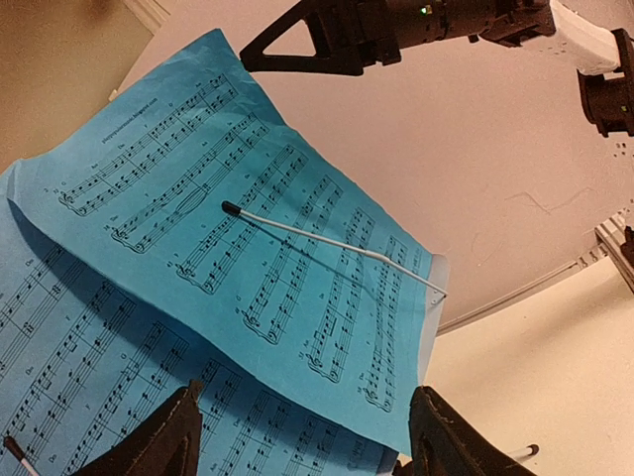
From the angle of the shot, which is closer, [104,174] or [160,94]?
[104,174]

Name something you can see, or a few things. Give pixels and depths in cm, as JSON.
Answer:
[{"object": "pages", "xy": [198, 198], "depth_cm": 21.3}]

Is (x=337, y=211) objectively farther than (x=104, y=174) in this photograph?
Yes

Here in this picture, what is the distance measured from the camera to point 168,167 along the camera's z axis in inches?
8.26

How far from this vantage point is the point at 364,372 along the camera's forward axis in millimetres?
215

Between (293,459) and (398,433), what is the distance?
7.7cm

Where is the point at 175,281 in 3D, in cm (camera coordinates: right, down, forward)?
(-7.4, 2.7, 17.7)

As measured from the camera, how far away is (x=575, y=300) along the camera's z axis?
0.55m

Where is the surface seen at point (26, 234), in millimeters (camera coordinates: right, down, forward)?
(-153, 1, 138)

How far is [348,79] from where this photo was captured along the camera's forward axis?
57.4cm

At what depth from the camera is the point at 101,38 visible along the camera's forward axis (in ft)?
2.50

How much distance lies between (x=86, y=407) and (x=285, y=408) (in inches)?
4.41

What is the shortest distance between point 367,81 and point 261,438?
0.58m

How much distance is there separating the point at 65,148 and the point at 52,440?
168 mm

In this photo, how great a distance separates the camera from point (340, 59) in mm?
203

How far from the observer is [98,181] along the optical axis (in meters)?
0.18

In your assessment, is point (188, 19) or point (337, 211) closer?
point (337, 211)

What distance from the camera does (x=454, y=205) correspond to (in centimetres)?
65.5
